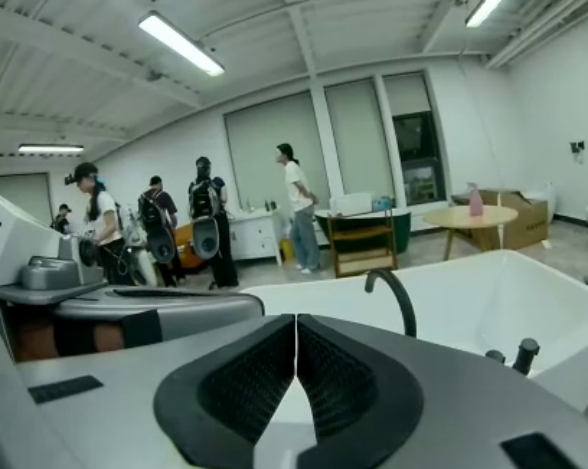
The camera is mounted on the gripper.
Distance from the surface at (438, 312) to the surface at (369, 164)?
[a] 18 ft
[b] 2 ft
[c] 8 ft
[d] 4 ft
c

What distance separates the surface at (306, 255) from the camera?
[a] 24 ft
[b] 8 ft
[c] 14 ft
b

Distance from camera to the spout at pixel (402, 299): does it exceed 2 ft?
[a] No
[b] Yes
a

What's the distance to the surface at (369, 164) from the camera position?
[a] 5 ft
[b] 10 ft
b

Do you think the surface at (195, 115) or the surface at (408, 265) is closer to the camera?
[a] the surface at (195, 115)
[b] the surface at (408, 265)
b

